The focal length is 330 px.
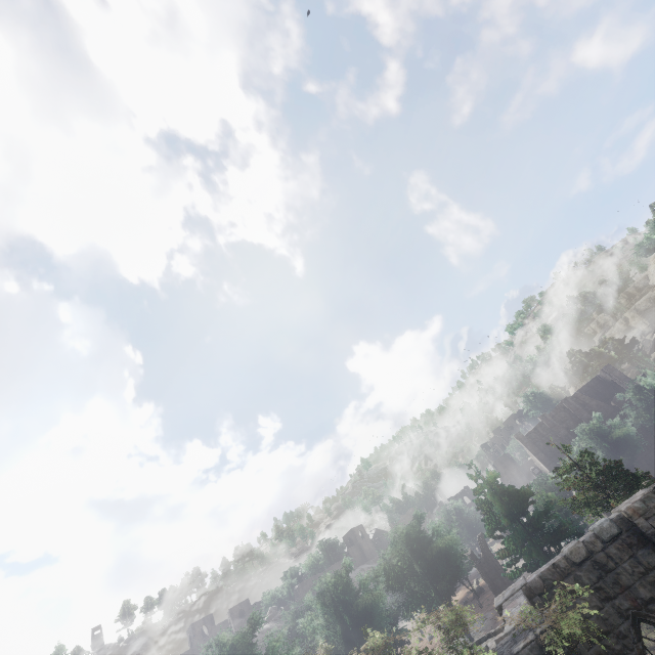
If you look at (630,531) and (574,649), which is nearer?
(574,649)

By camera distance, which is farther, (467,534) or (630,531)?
(467,534)

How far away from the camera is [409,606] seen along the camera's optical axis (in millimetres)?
35719

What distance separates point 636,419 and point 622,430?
3.17 m

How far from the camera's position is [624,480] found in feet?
52.0

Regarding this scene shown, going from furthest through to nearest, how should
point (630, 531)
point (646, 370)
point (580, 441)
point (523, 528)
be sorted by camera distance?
point (646, 370)
point (580, 441)
point (523, 528)
point (630, 531)

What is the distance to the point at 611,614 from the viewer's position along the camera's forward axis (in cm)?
946

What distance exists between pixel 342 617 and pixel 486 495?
2355cm

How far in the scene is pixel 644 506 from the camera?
1002 cm

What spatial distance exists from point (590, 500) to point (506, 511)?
8373mm

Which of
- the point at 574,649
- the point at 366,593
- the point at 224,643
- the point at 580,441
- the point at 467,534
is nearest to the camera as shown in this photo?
the point at 574,649

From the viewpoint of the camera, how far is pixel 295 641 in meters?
28.0

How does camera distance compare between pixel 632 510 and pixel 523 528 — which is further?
pixel 523 528

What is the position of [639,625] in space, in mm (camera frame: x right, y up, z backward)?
(8847, -8469, -9297)

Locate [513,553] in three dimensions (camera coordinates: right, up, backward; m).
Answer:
(13.53, -16.44, -23.86)

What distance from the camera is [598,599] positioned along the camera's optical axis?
31.8ft

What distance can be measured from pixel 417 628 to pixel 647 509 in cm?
807

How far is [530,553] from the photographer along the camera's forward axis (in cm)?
2141

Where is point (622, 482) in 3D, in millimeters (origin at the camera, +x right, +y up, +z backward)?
(14622, -7679, -16219)

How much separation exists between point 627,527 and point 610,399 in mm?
63516

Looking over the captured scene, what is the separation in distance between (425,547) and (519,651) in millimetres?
37705

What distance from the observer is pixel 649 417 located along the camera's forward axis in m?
42.2

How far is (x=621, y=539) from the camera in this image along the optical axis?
1005 cm
